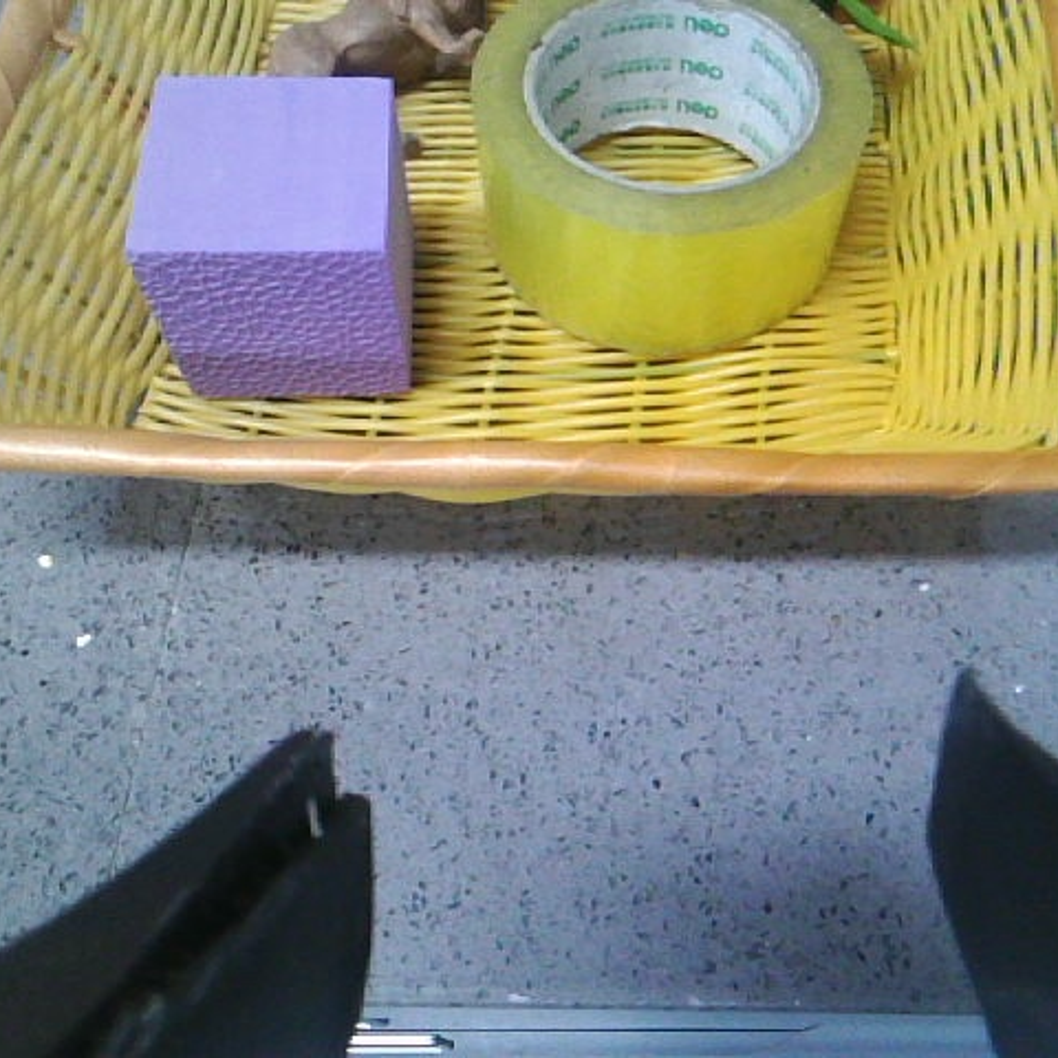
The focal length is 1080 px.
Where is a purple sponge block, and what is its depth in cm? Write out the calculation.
Position in the image: (272, 225)
Opposite edges: (270, 78), (270, 395)
Apparent size = 395 − 78 = 317 px
True size ≈ 8.2 cm
Distance = focal length × true size / apparent size = 1080 × 8.2 / 317 = 27.9 cm
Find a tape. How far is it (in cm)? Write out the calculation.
Position in the image: (635, 265)
Opposite edges: (483, 177), (854, 177)
Apparent size = 854 − 483 = 371 px
True size ≈ 9.9 cm
Distance = focal length × true size / apparent size = 1080 × 9.9 / 371 = 28.8 cm
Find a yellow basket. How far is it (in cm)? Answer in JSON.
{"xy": [920, 375], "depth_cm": 30.4}
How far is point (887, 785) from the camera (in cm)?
26.6
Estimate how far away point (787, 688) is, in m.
0.278
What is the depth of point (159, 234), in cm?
25.3
